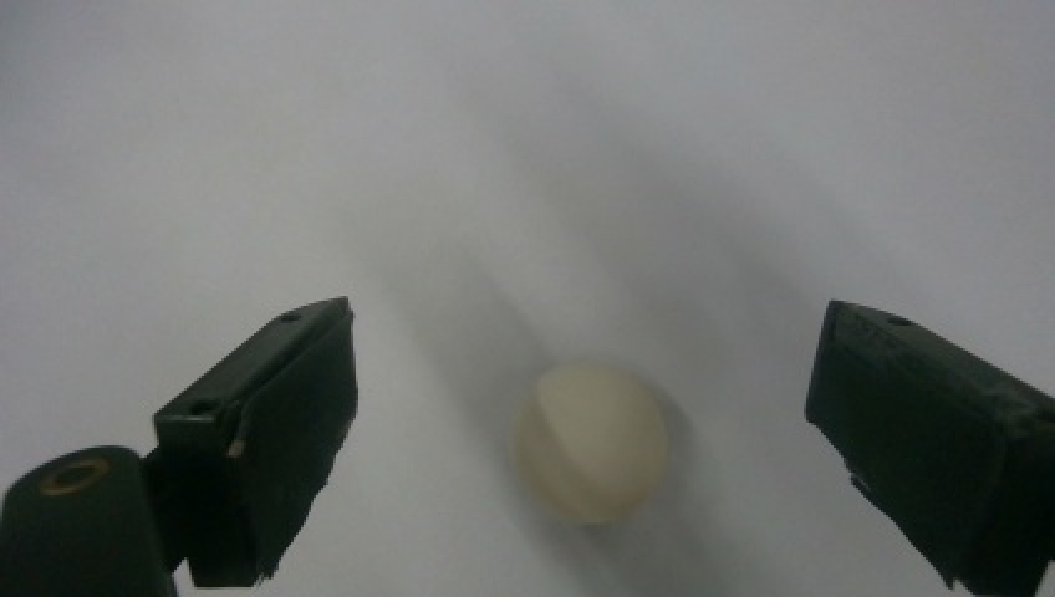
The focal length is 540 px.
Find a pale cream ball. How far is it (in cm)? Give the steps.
Position in the image: (588, 429)
Opposite edges: (589, 364), (589, 523)
Span in pixels = 523 − 364 = 159 px
Real span ≈ 3.8 cm
Depth = focal length × real span / span in pixels = 540 × 3.8 / 159 = 12.9 cm
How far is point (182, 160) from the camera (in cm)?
18.7
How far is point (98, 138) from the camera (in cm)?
19.0
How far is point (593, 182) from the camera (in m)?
0.179
